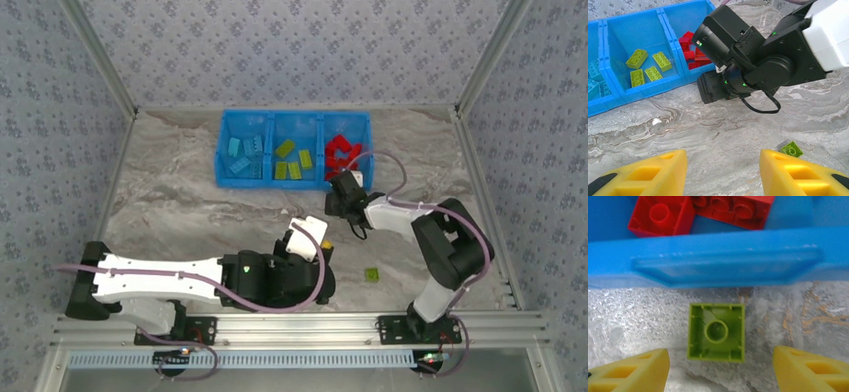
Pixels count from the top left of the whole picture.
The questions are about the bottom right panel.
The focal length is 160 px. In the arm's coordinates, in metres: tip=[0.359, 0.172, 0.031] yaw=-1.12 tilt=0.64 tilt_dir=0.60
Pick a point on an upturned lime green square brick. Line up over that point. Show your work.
Upturned lime green square brick: pixel (716, 332)
Spot straight below the gripper: (720, 354)
Gap right in the image ≈ -0.003 m
Gap up in the image ≈ 0.012 m
Image right, in the arm's axes = (cos(yaw), sin(yaw)) = (cos(-1.12), sin(-1.12)) = (0.436, -0.900)
Image up, in the arm's axes = (-sin(yaw), cos(yaw)) = (0.900, 0.436)
Move = gap right · image right + gap up · image up = -0.003 · (0.436, -0.900) + 0.012 · (0.900, 0.436) = (0.009, 0.008) m
Goal = tip + move = (0.359, 0.172) + (0.009, 0.008) = (0.368, 0.180) m
Distance to move = √(0.009² + 0.008²) = 0.012 m
Lined up to begin with (within 0.02 m)? 0.012 < 0.02, so yes
